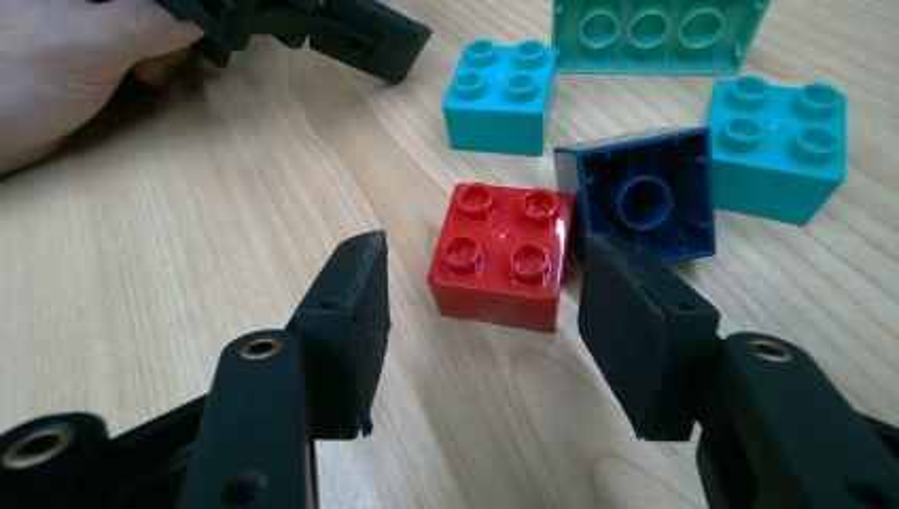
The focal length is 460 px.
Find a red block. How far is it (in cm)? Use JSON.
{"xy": [495, 274], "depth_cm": 11.0}
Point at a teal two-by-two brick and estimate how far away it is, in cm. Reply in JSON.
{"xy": [497, 100], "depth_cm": 14.2}
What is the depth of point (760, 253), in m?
0.12
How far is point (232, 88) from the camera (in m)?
0.20
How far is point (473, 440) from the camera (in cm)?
10.8
